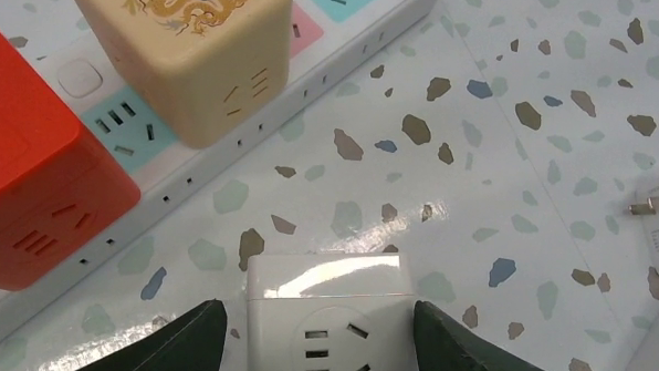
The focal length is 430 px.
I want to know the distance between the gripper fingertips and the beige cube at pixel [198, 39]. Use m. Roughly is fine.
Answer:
0.09 m
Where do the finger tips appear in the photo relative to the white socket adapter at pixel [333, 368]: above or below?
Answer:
above
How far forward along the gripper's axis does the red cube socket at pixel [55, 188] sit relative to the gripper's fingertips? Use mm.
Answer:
15 mm
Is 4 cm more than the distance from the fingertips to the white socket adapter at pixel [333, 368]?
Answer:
yep
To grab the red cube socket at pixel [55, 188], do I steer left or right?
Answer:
left
